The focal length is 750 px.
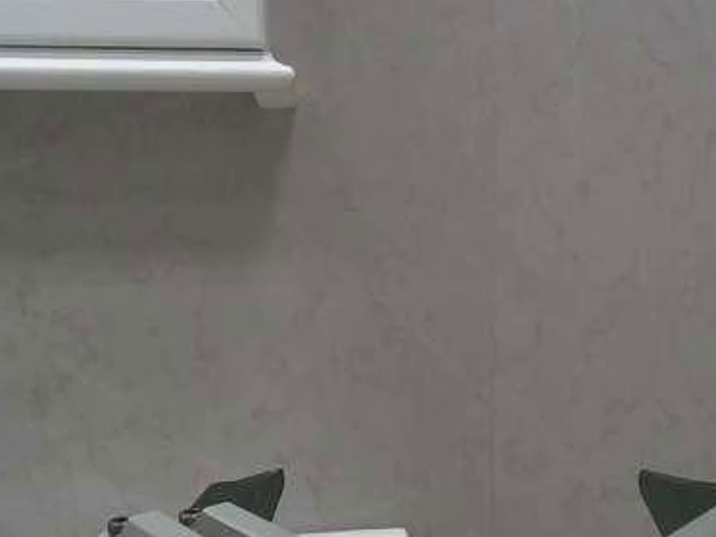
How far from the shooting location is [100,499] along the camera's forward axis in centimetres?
63.4

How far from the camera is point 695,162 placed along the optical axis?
0.639 metres

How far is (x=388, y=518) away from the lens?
651 mm

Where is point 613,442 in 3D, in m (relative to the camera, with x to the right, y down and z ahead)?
(0.233, 0.159, 0.657)

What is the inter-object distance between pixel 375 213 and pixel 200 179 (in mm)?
143

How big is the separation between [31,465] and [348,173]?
1.165 feet

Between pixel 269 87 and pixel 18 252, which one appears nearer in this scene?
pixel 269 87

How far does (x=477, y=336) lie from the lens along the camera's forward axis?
0.641m

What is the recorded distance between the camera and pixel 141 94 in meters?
0.610

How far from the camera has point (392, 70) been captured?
619 millimetres

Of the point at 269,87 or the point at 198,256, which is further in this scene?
the point at 198,256

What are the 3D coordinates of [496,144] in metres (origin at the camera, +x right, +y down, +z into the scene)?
(0.117, -0.104, 0.629)

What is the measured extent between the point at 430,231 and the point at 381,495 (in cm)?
23.7

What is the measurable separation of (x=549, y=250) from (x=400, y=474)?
237 mm

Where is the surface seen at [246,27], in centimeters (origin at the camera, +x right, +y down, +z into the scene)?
(-7.1, -15.6, 50.2)

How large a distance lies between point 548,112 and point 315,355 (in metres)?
0.286

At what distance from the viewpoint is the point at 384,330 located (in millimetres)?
637

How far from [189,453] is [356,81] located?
1.116ft

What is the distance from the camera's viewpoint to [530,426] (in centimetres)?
65.1

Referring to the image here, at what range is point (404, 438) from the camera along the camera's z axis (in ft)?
2.118

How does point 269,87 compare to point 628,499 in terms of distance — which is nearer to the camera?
point 269,87
